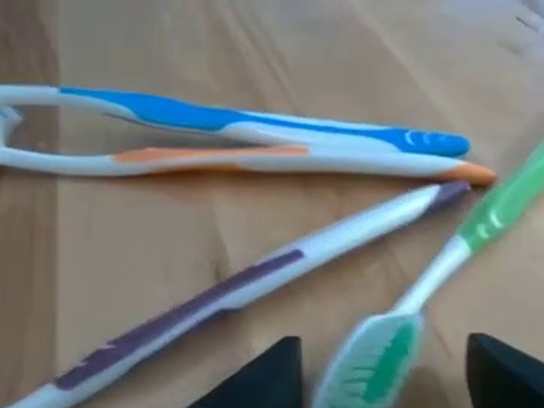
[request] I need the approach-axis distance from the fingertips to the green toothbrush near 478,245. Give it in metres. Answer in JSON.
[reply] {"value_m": 0.036}
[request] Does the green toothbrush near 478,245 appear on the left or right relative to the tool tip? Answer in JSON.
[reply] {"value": "right"}
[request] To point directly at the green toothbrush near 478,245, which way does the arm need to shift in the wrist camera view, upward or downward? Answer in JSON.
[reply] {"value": "up"}
